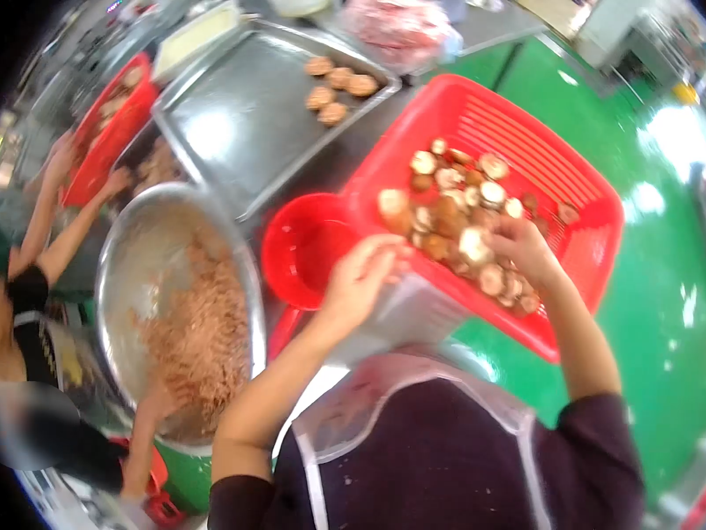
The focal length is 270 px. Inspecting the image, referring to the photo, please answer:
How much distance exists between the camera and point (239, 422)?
0.248m

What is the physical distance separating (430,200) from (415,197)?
0.104 ft

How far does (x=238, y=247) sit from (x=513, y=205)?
51.1 cm

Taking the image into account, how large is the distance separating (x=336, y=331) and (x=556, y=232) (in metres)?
0.549

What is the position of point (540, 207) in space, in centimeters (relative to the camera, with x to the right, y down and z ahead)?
(42.1, -13.7, 50.0)

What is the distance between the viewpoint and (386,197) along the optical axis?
0.453 m

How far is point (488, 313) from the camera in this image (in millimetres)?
371

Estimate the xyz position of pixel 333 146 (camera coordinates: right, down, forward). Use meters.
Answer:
(-0.045, -0.256, 0.546)

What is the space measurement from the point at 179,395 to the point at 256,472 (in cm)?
34.0

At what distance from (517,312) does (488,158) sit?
0.336 m

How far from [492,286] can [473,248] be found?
16.9 cm

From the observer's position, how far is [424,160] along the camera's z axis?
1.639 ft

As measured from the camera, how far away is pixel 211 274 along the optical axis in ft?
1.787

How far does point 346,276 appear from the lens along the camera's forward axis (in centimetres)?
28.2

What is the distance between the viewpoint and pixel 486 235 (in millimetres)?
323

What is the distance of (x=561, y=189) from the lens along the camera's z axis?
45.3 cm

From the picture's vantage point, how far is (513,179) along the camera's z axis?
501mm

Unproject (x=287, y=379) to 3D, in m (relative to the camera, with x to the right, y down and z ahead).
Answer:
(-0.072, 0.121, 0.267)
